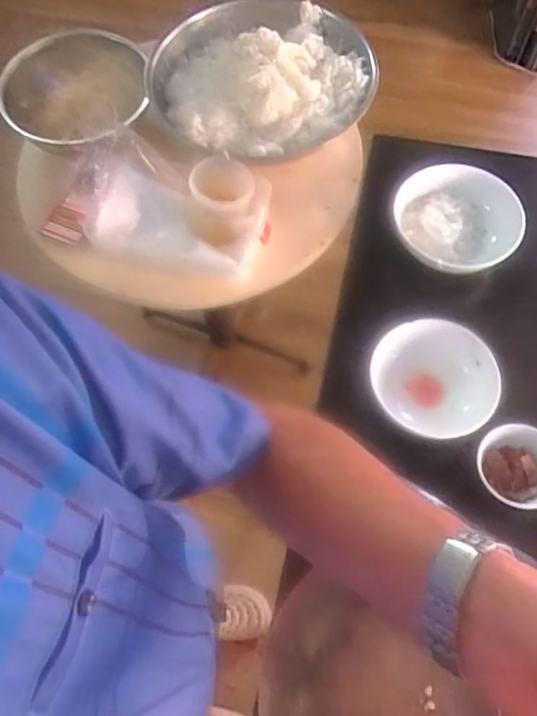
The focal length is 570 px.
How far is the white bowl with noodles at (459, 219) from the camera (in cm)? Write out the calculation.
Endpoints: (392, 217), (526, 217)
True size ≈ 21.0 cm
Size in pixels = 526 − 392 = 134 px
Depth = focal length × true size ÷ size in pixels = 570 × 21.0 ÷ 134 = 89.3 cm
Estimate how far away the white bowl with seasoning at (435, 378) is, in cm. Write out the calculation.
Endpoints: (368, 377), (501, 377)
True size ≈ 18.4 cm
Size in pixels = 501 − 368 = 133 px
Depth = focal length × true size ÷ size in pixels = 570 × 18.4 ÷ 133 = 78.9 cm
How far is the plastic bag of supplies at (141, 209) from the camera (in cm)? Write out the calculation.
Endpoints: (69, 180), (265, 226)
True size ≈ 31.1 cm
Size in pixels = √((265 − 69)² + (226 − 180)²) = 201 px
Depth = focal length × true size ÷ size in pixels = 570 × 31.1 ÷ 201 = 88.2 cm
